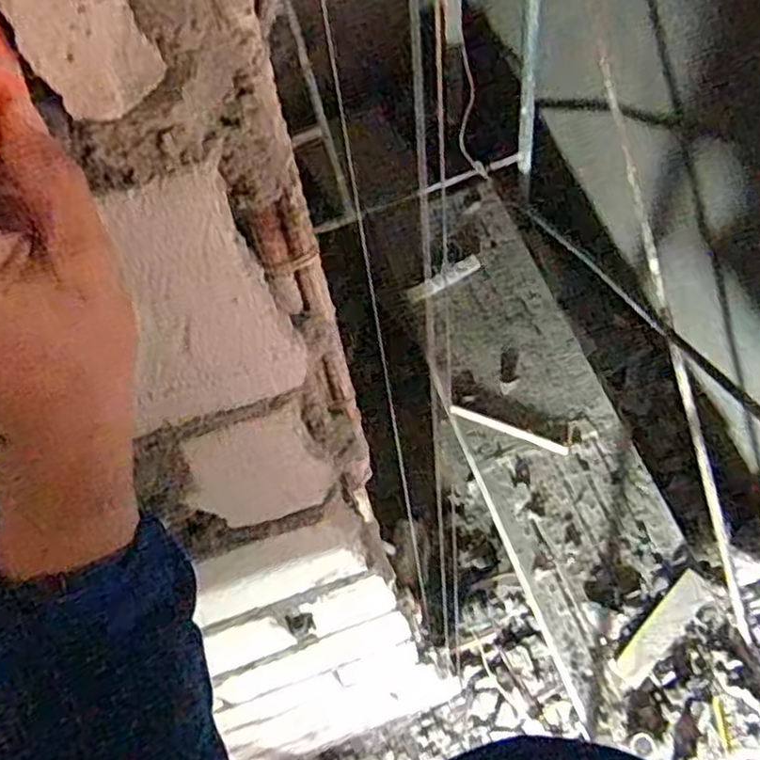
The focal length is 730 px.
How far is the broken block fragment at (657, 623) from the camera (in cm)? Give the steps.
Edges: (705, 580), (619, 686)
True size ≈ 31.6 cm
Apparent size = √((705 - 619)² + (686 - 580)²) = 136 px
Distance = focal length × true size / apparent size = 730 × 31.6 / 136 = 169.6 cm
